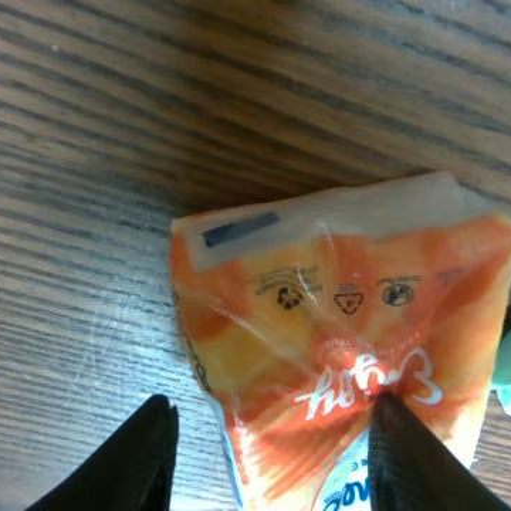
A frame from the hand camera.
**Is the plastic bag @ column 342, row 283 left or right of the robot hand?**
Right.

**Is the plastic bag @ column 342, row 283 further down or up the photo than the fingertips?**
Up.

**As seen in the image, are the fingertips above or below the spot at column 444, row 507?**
Above.

